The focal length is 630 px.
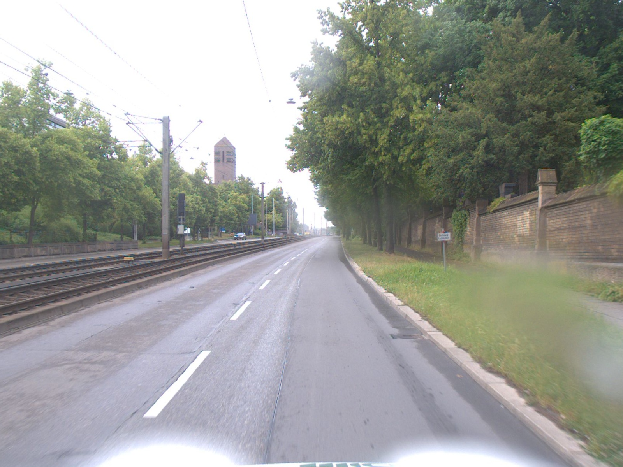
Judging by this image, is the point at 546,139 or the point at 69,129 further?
the point at 69,129

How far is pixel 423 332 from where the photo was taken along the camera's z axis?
9.62 metres

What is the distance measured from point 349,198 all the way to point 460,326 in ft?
169

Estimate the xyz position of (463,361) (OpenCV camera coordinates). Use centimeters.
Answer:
(179, 144, 740)

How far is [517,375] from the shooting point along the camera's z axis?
620 centimetres

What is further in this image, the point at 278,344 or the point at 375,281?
the point at 375,281

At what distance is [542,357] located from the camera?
244 inches

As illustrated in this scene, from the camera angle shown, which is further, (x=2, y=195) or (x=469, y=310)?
(x=2, y=195)

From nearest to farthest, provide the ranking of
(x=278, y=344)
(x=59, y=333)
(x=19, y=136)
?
(x=278, y=344) → (x=59, y=333) → (x=19, y=136)

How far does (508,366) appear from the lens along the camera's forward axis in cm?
648

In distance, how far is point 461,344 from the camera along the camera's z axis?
818 cm

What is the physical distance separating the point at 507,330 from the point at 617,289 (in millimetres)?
6834

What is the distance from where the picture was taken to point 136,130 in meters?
34.7

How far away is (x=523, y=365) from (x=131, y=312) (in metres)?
7.96

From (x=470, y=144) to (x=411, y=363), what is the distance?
2195 centimetres

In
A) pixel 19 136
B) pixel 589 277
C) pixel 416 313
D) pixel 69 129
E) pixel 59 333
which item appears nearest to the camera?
pixel 59 333

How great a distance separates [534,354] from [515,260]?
16.7 meters

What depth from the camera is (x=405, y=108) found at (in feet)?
104

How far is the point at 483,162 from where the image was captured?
91.1 feet

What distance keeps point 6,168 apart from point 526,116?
28.9m

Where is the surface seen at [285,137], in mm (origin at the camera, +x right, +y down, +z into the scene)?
(-1511, -5381, 37010)

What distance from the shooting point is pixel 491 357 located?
23.2 feet

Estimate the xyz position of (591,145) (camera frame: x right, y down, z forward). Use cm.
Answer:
(661, -199, 1478)
